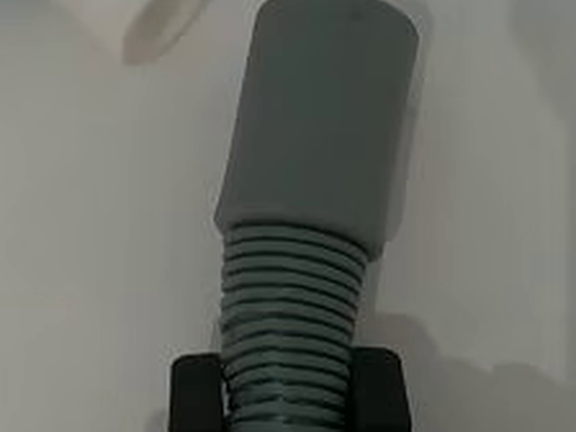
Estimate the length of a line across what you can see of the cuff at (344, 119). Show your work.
Physical size ≈ 2.9 cm
Edges: (241, 99), (408, 132)
Size in the image = √((408 − 241)² + (132 − 99)²) = 170 px
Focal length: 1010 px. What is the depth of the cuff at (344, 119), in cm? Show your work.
Distance from the camera = focal length × physical size / size in the image = 1010 × 2.9 / 170 = 17.2 cm
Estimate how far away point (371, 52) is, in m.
0.170
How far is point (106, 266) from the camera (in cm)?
17.9
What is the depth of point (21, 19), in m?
0.190
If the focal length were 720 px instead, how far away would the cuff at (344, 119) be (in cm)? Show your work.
Distance from the camera = focal length × physical size / size in the image = 720 × 2.9 / 170 = 12.3 cm
